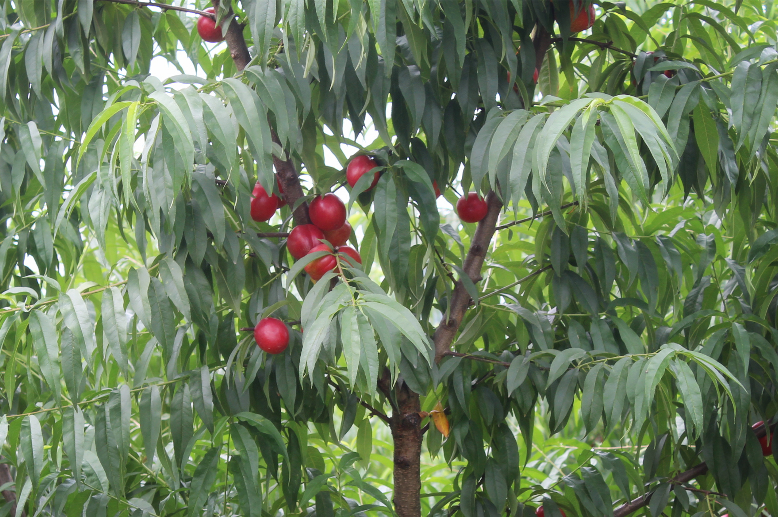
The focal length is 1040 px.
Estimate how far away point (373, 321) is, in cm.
133.3
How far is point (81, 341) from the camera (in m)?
1.47
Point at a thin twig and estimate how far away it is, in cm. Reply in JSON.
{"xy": [598, 44], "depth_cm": 180.2}
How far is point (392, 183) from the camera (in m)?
1.56
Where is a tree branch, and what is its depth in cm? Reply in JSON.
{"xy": [471, 271], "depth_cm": 188.0}
